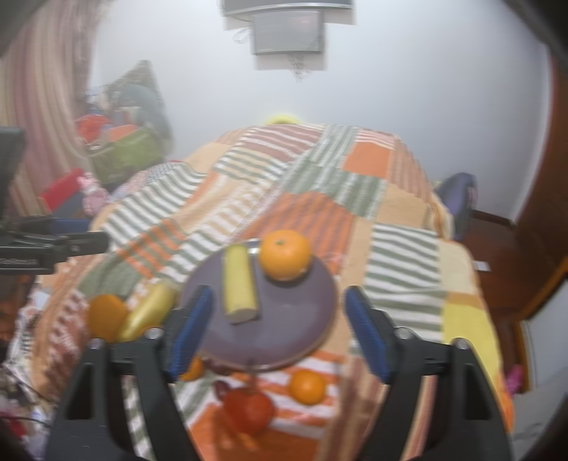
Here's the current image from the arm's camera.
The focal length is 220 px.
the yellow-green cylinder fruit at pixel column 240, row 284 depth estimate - 24.2 centimeters.
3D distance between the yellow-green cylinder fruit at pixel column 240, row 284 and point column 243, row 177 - 32.2 centimeters.
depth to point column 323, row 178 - 46.0 centimeters.
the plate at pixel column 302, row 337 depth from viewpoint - 20.9 centimeters.
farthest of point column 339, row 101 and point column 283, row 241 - Point column 339, row 101.
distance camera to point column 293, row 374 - 16.9 centimeters.
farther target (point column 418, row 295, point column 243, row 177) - Point column 243, row 177.
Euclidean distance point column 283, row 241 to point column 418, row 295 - 19.0 centimeters.
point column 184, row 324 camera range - 7.8 centimeters.
